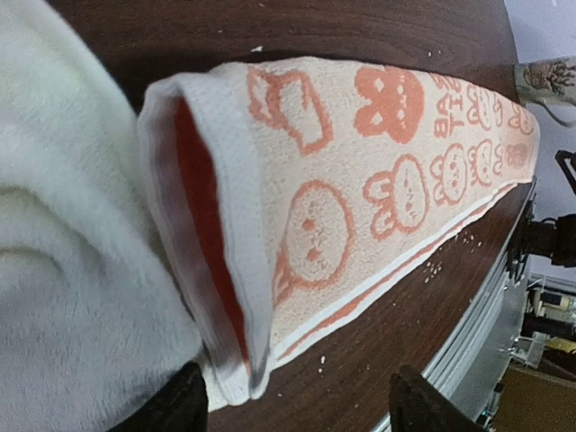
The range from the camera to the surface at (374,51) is 6in.
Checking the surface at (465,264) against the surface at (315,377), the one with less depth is the surface at (315,377).
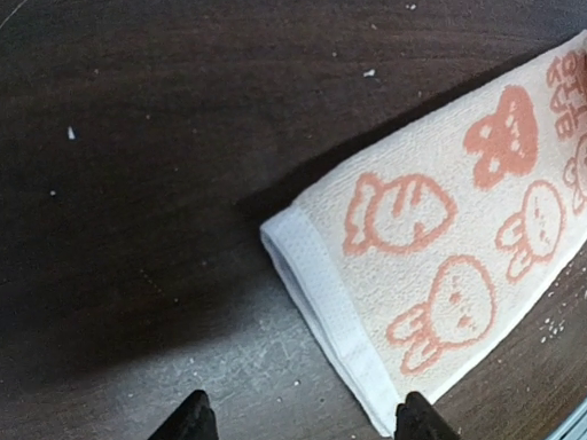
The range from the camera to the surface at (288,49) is 6in.
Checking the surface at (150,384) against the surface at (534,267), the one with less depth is the surface at (150,384).
